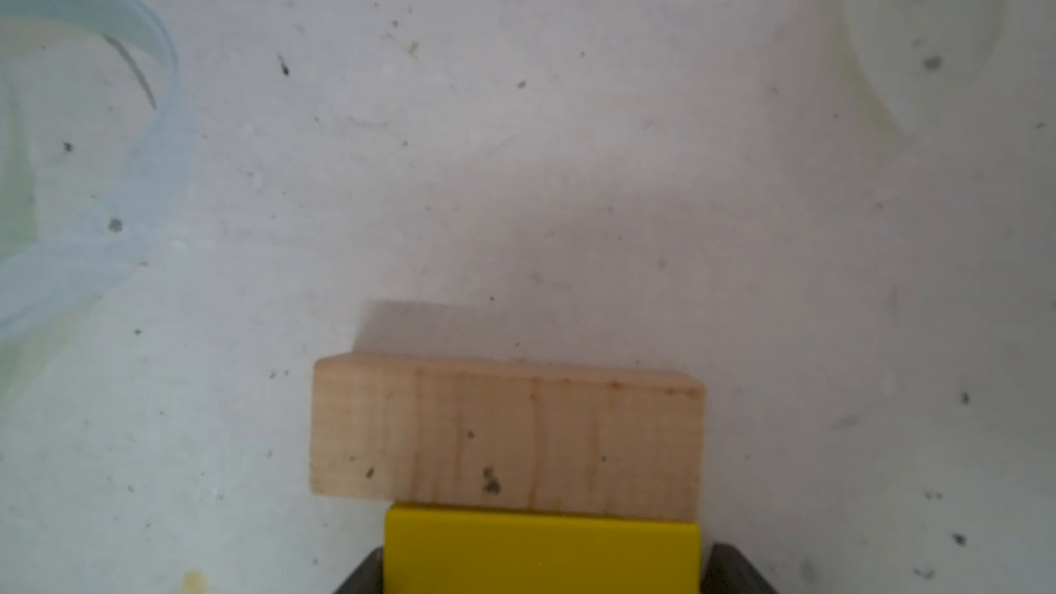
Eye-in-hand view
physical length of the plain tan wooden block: 74 millimetres
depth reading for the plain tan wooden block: 84 millimetres
